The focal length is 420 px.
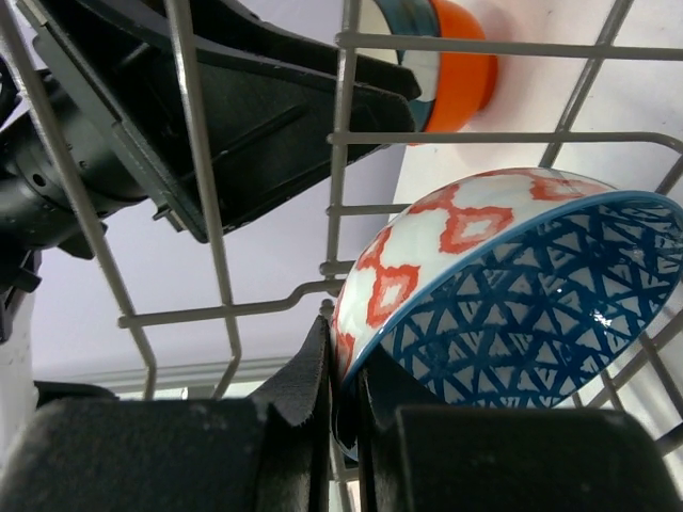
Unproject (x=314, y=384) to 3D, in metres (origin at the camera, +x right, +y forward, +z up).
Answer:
(-0.007, 0.086, -0.025)

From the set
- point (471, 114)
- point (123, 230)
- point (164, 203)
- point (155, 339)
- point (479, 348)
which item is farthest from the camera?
point (155, 339)

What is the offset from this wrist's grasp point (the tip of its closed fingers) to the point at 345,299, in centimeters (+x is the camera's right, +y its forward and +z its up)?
(0.0, -3.4, 0.8)

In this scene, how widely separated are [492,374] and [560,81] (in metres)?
0.180

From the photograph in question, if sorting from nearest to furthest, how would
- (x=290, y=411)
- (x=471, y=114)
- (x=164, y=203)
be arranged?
(x=290, y=411)
(x=164, y=203)
(x=471, y=114)

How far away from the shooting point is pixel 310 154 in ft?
0.453

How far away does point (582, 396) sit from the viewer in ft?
0.768

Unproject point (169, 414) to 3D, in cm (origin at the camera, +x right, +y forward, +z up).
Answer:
(-1.5, 3.4, -1.2)

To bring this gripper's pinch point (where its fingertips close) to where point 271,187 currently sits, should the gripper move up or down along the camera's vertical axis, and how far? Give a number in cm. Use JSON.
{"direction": "up", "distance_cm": 4.4}

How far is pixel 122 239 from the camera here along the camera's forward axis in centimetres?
61.3

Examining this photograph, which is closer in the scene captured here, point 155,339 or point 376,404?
point 376,404

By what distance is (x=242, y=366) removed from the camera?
32.42 inches

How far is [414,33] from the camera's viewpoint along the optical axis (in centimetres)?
26.8

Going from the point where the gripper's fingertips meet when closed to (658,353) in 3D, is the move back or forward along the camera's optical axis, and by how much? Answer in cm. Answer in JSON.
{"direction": "forward", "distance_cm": 4.1}

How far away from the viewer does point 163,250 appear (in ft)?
2.111

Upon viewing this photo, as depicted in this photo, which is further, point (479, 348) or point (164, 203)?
point (479, 348)

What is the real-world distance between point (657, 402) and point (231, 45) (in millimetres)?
249

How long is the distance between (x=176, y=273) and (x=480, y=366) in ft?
2.007

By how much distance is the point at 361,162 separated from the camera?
0.595 metres

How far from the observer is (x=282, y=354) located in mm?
873

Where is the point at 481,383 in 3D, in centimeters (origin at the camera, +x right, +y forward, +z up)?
(5.4, 17.0, -4.9)

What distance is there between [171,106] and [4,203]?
0.345ft

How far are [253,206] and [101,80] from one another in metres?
0.060

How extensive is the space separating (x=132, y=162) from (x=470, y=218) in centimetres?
11.3

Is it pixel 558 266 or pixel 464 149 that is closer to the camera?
pixel 558 266

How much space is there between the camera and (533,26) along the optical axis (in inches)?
10.39

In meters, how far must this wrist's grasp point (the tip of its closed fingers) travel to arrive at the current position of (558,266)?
0.081
